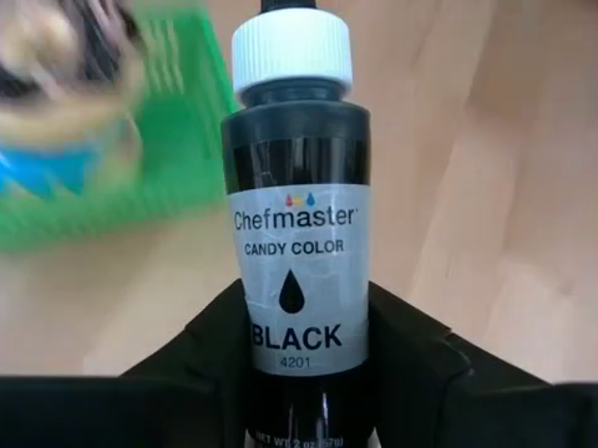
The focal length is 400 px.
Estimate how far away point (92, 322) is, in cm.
19.8
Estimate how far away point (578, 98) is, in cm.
30.1
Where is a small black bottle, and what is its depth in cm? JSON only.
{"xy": [297, 153], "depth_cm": 7.2}
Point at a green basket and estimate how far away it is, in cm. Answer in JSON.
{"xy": [181, 97], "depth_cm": 20.9}
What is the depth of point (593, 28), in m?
0.336
